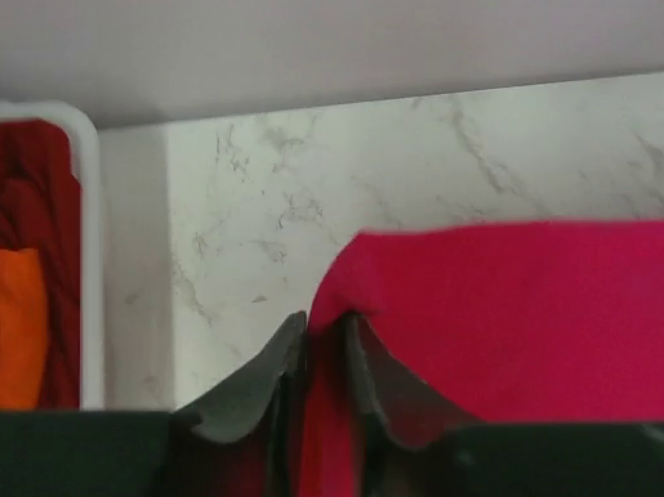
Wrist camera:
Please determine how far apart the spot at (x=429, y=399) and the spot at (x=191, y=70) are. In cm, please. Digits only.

39.5

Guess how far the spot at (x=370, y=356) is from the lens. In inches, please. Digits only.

4.1

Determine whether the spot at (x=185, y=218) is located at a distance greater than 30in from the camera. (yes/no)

no

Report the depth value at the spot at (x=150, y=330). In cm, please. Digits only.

43.6

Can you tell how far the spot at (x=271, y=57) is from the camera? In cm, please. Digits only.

40.9

